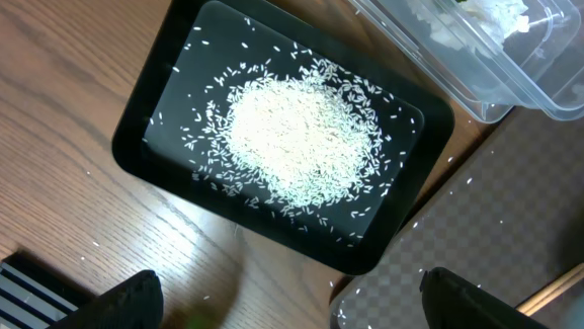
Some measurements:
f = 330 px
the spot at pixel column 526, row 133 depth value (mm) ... 344
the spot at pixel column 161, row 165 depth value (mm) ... 332
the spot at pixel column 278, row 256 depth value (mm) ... 354
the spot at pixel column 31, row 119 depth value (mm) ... 320
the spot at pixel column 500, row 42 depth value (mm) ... 292
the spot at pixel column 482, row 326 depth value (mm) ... 65
